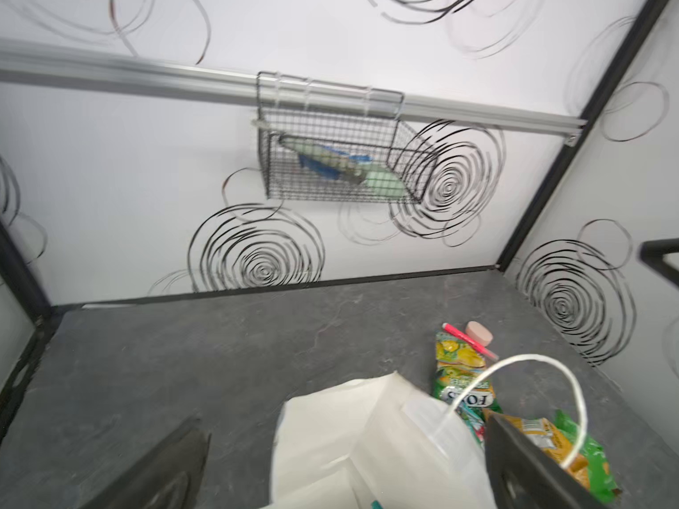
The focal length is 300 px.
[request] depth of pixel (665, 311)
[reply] 60.9 centimeters.
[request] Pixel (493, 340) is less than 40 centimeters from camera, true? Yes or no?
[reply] No.
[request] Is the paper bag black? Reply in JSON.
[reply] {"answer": "no"}
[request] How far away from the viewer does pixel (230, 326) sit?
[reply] 62.1 centimeters.
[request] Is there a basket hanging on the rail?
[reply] Yes, a basket is hanging on the rail.
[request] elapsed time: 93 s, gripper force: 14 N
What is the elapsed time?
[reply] The elapsed time is 93 s.
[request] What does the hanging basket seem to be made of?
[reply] Dark metal wire
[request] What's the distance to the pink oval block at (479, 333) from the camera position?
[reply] 68.2 centimeters.
